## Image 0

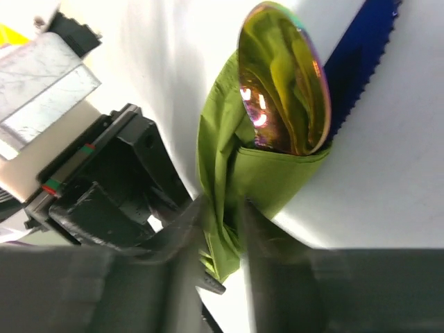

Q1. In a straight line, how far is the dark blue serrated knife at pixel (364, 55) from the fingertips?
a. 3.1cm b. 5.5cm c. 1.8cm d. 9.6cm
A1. d. 9.6cm

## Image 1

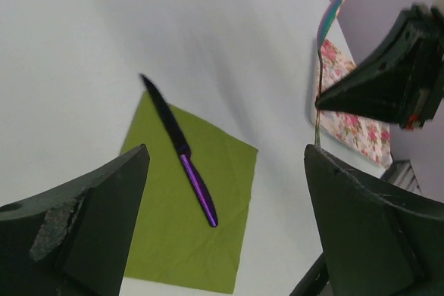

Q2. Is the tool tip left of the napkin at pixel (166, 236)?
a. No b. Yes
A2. a. No

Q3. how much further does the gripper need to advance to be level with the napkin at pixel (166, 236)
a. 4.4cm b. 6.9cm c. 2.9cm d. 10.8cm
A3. c. 2.9cm

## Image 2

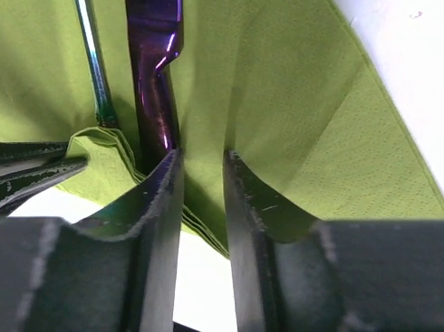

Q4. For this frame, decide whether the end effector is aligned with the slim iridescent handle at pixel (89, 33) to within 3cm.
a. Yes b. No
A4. b. No

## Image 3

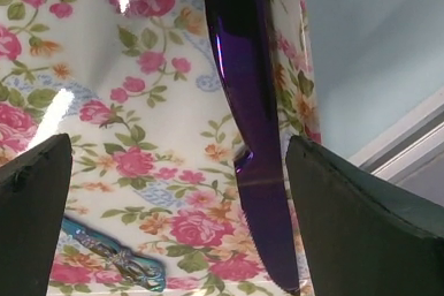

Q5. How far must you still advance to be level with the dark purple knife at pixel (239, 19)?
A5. 1.7cm

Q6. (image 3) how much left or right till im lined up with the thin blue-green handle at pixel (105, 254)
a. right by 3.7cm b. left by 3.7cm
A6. b. left by 3.7cm

